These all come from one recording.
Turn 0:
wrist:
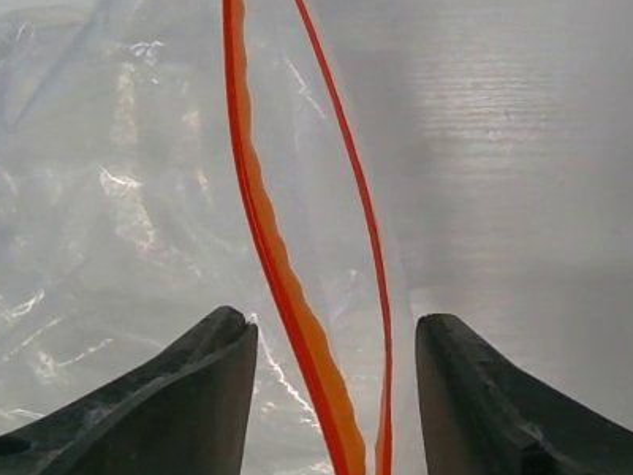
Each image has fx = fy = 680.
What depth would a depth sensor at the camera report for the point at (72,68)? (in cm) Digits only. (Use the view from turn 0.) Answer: 30.4
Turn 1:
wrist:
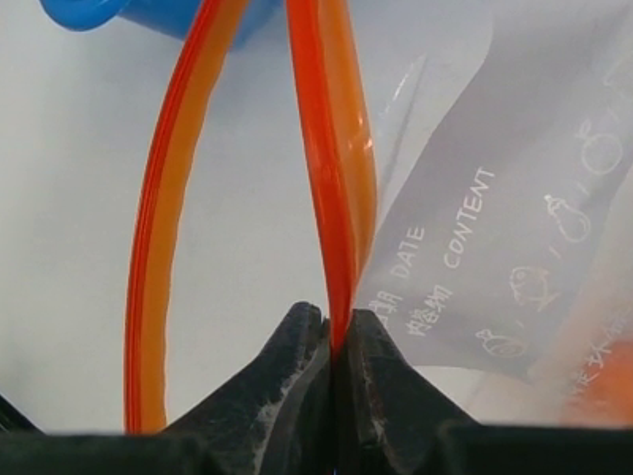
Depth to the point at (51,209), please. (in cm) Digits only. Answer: 54.6
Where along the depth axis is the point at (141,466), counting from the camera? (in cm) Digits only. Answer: 3.8
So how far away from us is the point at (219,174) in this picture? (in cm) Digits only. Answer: 46.4
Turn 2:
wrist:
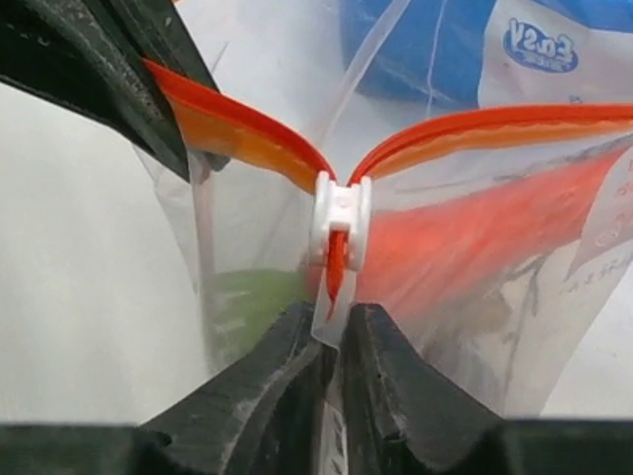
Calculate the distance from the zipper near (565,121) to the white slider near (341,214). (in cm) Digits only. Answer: 5.3
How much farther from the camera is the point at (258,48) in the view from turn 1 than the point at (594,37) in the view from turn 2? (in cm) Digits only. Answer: 25.1
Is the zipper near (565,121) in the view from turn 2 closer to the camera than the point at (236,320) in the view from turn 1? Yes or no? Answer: Yes
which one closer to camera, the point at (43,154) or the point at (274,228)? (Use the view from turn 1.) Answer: point at (274,228)
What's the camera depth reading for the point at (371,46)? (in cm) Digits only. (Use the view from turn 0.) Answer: 25.7
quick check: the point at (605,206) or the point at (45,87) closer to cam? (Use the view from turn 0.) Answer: point at (605,206)
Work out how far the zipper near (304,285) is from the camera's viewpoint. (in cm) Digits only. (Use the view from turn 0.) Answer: 27.8
